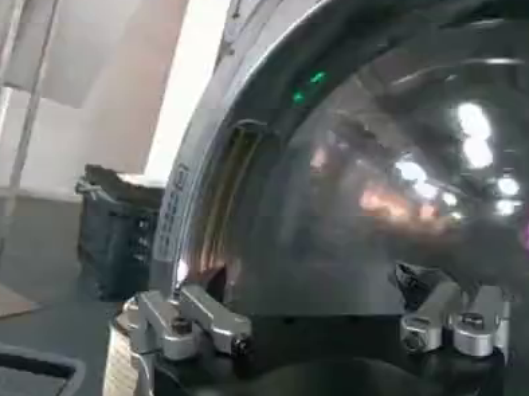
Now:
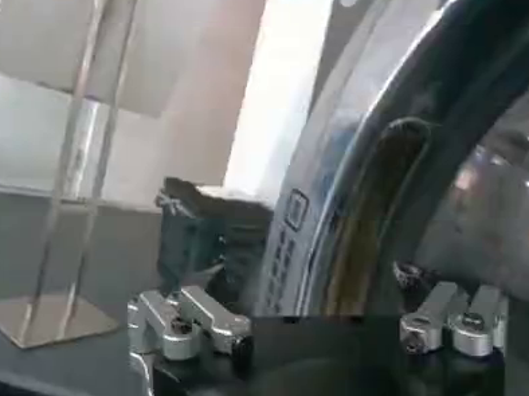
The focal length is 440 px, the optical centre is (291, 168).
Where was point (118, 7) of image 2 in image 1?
[40, 0]
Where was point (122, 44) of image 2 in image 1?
[44, 35]
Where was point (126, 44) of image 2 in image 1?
[48, 35]
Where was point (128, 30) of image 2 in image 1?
[50, 21]
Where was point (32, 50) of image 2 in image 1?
out of view
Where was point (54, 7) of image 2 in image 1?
out of view
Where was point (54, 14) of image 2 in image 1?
out of view
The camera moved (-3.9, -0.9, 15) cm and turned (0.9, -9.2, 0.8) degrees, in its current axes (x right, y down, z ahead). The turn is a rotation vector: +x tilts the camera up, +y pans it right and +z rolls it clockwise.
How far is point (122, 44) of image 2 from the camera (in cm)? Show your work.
Match in image 1: (44, 35)
Lens distortion: small
Without the rotation = (44, 35) rotated by (-0.9, 9.2, -0.8) degrees = (129, 54)
Shift in y = 54 - 44 = 10 px
Pixels from centre = 54 - 168 = -114 px
Depth = (focal length · move down - pixels from centre · move ahead) / shift = (440 · (-0.9) - (-114) · 15) / 10 = (-396 - (-1710)) / 10 = 1314 / 10 = 131.4 cm
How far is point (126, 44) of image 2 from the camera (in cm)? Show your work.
Match in image 1: (48, 35)
Lens distortion: small
Without the rotation = (48, 35) rotated by (-0.9, 9.2, -0.8) degrees = (133, 54)
Shift in y = 54 - 44 = 10 px
Pixels from centre = 54 - 168 = -114 px
Depth = (focal length · move down - pixels from centre · move ahead) / shift = (440 · (-0.9) - (-114) · 15) / 10 = (-396 - (-1710)) / 10 = 1314 / 10 = 131.4 cm
